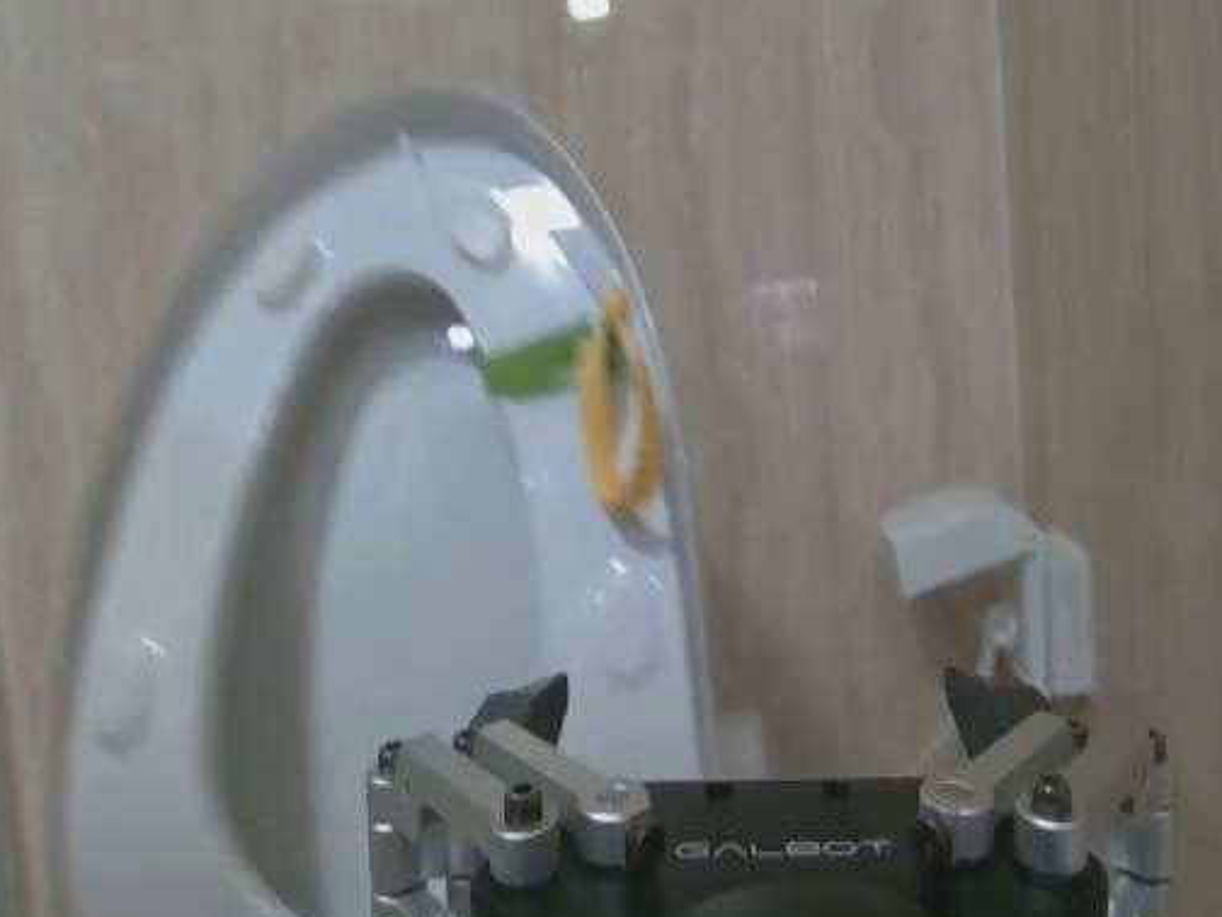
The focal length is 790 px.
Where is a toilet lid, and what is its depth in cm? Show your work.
Location: (352, 542)
Endpoints: (93, 560), (694, 560)
Size in pixels = 694 - 93 = 601 px
Actual size: about 35.3 cm
Distance = focal length * actual size / size in pixels = 790 * 35.3 / 601 = 46.4 cm
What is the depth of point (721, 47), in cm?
73.4
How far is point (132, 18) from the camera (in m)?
0.77
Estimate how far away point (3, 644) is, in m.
0.80
